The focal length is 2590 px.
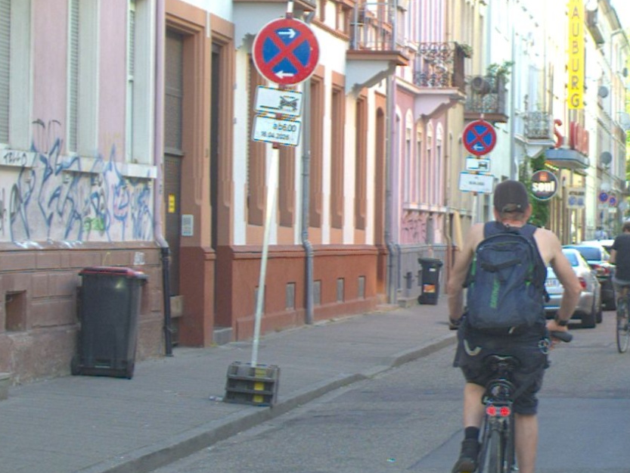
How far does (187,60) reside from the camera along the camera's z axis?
2877 centimetres

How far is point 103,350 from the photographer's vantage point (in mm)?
24786

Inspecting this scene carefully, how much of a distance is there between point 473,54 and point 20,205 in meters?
38.5

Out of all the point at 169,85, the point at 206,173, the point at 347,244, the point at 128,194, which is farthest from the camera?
the point at 347,244

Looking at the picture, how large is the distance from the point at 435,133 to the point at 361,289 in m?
11.0

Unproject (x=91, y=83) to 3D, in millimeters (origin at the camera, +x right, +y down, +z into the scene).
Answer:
(-2143, -1452, 24919)

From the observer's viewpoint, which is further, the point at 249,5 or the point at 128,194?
the point at 249,5

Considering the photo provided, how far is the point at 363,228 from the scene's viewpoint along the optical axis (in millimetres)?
43558

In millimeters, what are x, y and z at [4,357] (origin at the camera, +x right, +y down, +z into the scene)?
(-2587, 1001, 21661)

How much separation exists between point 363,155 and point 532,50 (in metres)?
35.5

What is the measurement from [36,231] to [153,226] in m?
4.72

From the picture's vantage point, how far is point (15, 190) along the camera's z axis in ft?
73.4

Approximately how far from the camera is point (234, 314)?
32.5 m

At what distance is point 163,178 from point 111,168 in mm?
2552

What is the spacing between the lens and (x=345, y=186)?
1629 inches

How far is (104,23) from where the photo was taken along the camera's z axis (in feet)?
84.8

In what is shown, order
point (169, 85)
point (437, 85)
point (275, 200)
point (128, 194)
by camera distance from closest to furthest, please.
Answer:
point (128, 194), point (169, 85), point (275, 200), point (437, 85)

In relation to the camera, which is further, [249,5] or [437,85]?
[437,85]

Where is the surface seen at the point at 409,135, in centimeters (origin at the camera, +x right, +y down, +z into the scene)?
(178, -191, 4902)

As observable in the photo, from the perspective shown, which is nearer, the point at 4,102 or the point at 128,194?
the point at 4,102

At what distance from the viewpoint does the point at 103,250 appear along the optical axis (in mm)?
25172

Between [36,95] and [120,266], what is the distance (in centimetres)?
204

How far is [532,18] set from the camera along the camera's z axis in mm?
79027
